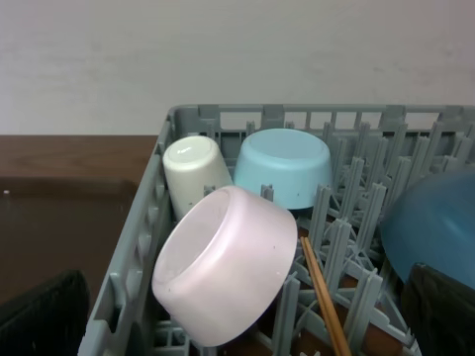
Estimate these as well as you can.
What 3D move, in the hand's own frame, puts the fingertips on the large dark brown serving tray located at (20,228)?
10.1 inches to the left / 5.4 inches down / 9.4 inches forward
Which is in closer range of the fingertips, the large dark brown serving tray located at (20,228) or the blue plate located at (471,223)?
blue plate
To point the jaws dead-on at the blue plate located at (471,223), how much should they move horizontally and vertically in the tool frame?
6.3 inches to the right / 2.0 inches down
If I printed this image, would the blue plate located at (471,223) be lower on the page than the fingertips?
no
